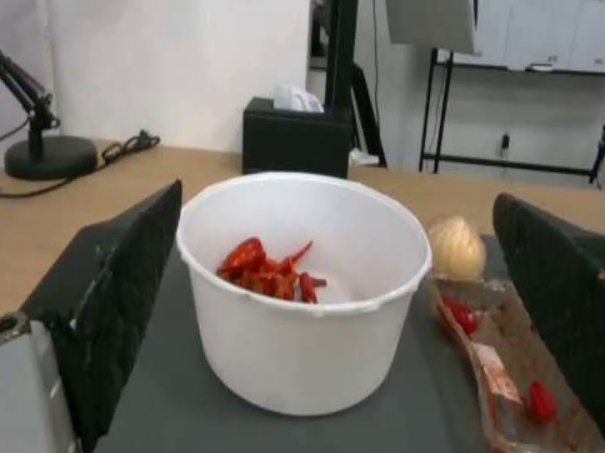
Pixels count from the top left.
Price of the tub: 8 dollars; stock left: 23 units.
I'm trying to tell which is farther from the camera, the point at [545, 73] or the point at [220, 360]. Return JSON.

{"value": "point at [545, 73]"}

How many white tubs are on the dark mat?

There is one white tub on the dark mat.

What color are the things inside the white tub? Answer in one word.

Red

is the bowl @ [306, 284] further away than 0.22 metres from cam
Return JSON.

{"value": true}

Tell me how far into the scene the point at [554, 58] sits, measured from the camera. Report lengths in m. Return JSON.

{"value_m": 2.71}

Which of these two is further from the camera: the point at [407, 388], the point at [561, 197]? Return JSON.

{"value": "point at [561, 197]"}

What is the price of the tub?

The price of the tub is 8 dollars.

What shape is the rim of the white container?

The rim of the white container is round.

